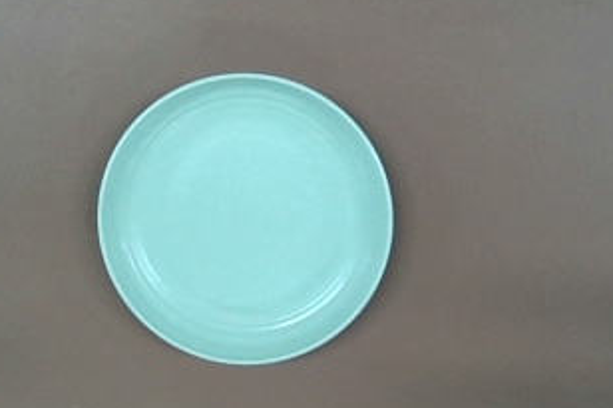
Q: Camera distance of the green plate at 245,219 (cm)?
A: It's about 53.8 cm away.
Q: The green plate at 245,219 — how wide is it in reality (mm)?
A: Maybe 200 mm.
